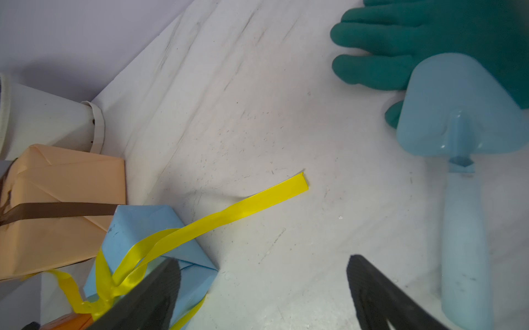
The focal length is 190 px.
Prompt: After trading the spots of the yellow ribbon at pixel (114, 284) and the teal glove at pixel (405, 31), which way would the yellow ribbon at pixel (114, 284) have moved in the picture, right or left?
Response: right

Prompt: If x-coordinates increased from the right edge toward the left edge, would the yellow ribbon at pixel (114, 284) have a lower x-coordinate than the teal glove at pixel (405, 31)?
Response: no

